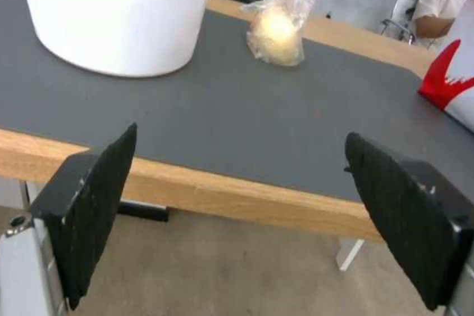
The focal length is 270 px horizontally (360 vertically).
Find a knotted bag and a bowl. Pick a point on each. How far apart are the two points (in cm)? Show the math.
Knotted bag: at (277, 31), depth ≈ 40.4 cm
Bowl: at (112, 10), depth ≈ 24.9 cm
Gap across the image ≈ 18.7 cm
Depth gap = 40.4 − 24.9 = 15.5 cm
Straight-line distance = √(gap across the image² + depth gap²) = √(18.7² + 15.5²) = 24.3 cm
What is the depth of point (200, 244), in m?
1.118
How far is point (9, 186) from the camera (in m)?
1.028
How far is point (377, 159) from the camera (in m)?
0.106
